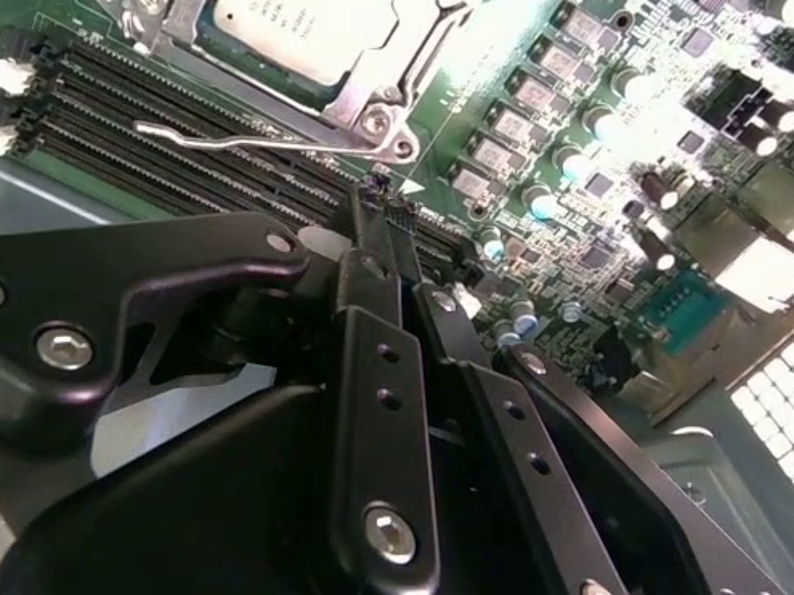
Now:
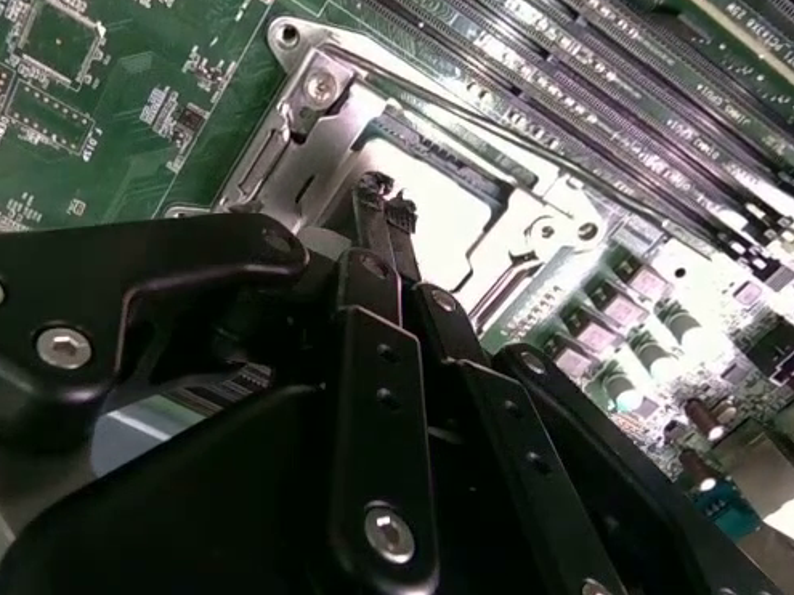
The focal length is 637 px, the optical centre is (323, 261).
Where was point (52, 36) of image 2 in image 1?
out of view
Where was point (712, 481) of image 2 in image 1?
[671, 259]
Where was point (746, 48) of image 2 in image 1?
out of view
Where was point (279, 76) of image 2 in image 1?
out of view
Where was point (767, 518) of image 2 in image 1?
[720, 278]
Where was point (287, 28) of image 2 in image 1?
out of view
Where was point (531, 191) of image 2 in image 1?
out of view
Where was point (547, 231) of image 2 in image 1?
out of view
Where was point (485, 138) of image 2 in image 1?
out of view
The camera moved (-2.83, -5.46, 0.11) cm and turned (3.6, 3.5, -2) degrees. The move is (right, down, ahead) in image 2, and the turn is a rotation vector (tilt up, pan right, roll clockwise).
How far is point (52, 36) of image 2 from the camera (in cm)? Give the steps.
Same point in image 1: out of view, so can't triangulate
Depth ~ 14.9 cm
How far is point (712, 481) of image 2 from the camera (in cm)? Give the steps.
Same point in image 1: (671, 259)
Lens distortion: small
With the camera's turn undone = (671, 259) rotated by (-3.6, -3.5, 2) degrees = (622, 310)
Shift in y = 310 - 481 = -171 px
Pixels from centre = 310 - 261 = 49 px
Depth = (focal length * move down - pixels from centre * move ahead) / shift = (637 * (-5.46) - 49 * 0.11) / (-171) = (-3478.02 - 5.39) / (-171) = -3483.41 / (-171) = 20.4 cm
